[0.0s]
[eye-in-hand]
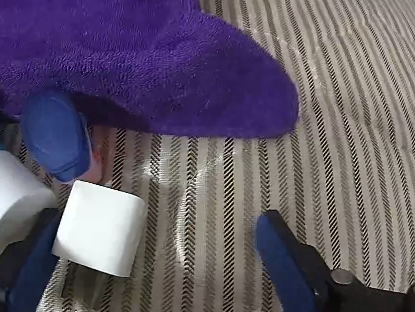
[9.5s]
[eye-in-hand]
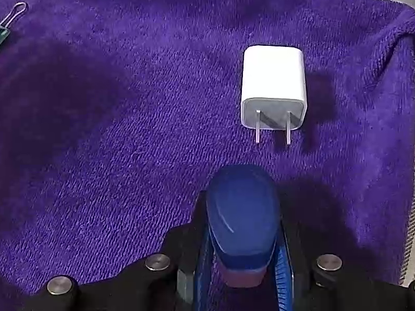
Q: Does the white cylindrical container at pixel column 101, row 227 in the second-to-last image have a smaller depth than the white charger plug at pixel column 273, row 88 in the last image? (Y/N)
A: Y
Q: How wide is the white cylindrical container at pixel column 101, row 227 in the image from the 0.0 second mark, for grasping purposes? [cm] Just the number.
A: 3
